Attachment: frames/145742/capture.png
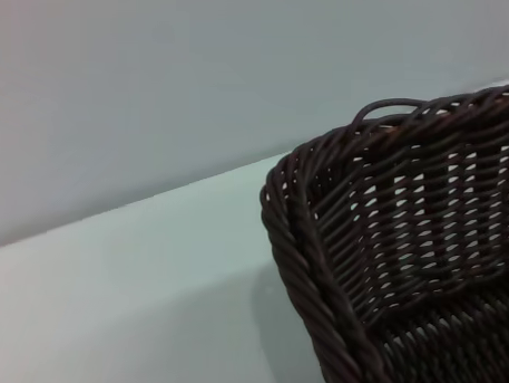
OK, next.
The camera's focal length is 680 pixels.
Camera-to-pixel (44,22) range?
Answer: 33.8 cm
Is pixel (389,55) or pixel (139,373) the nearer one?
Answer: pixel (139,373)
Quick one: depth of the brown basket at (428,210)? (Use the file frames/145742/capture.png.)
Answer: 30.9 cm
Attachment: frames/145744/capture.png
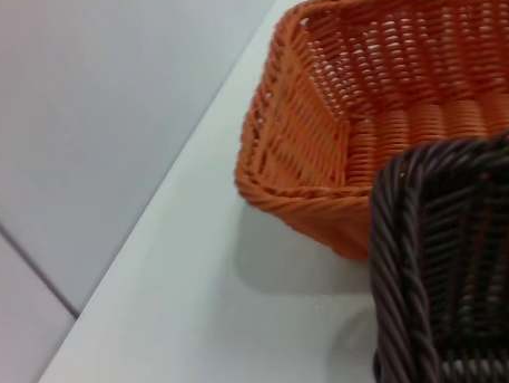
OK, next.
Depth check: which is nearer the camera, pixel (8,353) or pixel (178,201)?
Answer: pixel (8,353)
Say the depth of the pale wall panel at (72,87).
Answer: 45.7 cm
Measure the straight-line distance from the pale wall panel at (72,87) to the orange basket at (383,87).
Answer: 22.4 cm
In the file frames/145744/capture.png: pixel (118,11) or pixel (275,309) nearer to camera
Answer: pixel (275,309)
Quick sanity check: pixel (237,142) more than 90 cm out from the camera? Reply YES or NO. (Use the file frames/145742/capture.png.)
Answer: NO
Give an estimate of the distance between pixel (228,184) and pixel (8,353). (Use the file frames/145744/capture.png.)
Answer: 19.6 cm
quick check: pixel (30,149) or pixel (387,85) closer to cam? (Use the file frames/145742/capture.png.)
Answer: pixel (30,149)
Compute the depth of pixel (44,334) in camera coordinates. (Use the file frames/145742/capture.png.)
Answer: 34.7 cm
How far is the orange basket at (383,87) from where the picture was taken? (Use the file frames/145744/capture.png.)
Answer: 50.7 cm
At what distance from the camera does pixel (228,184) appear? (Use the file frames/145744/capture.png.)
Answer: 52.5 cm
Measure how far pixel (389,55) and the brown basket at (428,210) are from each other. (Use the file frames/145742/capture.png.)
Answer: 16.4 cm
